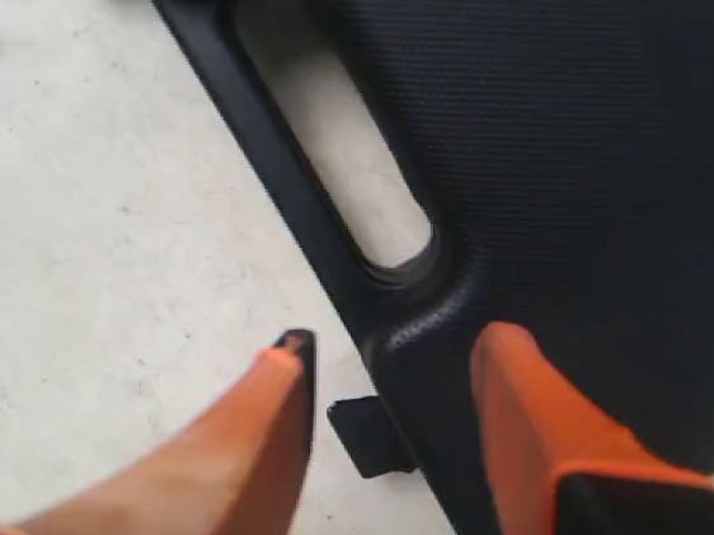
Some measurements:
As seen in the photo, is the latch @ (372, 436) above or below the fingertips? below
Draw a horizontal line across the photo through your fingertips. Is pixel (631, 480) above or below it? below
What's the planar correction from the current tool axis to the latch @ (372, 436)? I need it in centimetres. left 0.9 / down 6.6
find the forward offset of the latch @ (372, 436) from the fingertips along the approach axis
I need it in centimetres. 6.0
